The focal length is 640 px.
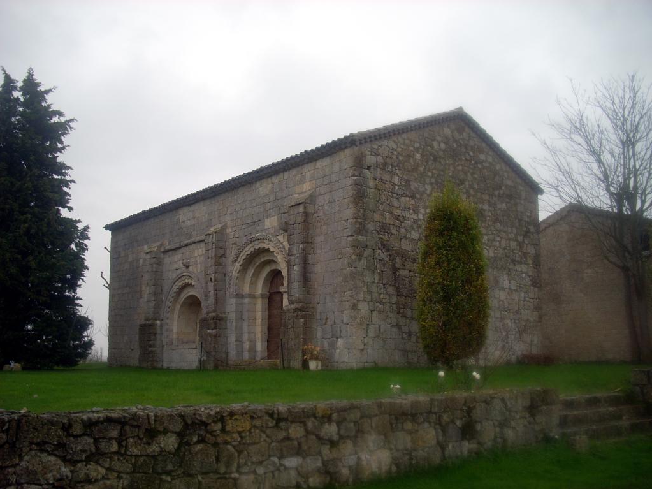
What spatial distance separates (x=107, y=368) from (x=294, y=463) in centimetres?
1824

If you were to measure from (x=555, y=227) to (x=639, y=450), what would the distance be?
47.8 ft

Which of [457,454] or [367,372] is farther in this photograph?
[367,372]

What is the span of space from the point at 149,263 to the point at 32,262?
12.5 ft

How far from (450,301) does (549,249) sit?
10.6 m

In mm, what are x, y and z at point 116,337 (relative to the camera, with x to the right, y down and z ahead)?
(-8229, 3651, 24947)

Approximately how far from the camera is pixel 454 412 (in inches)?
319

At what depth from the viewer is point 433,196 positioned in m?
15.5

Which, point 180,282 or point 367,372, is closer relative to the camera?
point 367,372

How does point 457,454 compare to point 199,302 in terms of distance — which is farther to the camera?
point 199,302

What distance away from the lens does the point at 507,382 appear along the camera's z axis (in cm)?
1205

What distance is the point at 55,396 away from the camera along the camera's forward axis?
30.5ft

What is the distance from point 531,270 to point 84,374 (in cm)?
1321

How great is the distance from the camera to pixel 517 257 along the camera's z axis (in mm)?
19425

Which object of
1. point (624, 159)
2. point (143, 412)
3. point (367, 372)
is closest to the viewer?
point (143, 412)

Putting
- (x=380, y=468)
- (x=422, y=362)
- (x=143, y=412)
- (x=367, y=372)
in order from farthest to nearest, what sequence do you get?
(x=422, y=362)
(x=367, y=372)
(x=380, y=468)
(x=143, y=412)

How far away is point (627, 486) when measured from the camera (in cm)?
735

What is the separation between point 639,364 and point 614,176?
5.69 metres

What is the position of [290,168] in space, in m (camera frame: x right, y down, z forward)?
(-0.97, -2.07, 17.36)

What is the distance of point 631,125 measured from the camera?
19225 mm

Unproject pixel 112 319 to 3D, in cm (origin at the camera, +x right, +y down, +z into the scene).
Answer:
(-849, 299, 2528)

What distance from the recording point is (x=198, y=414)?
233 inches

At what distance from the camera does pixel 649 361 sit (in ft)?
61.7
